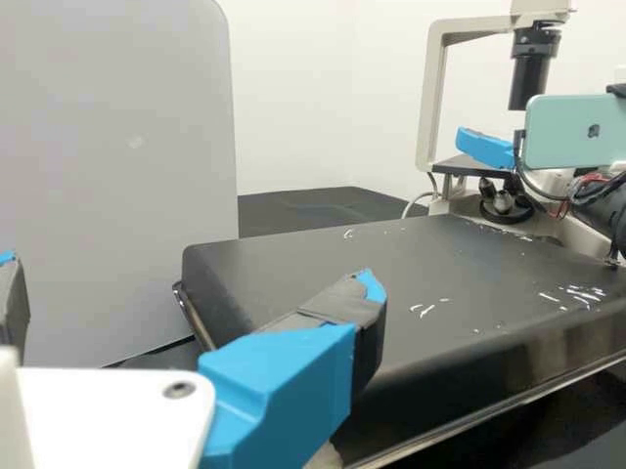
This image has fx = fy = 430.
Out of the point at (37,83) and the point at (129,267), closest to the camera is the point at (37,83).
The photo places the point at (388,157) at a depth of 1.361 m.
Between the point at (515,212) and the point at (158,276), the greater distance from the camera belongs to the point at (515,212).
